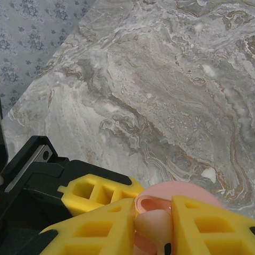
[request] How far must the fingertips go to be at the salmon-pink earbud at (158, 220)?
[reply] About 0.3 in
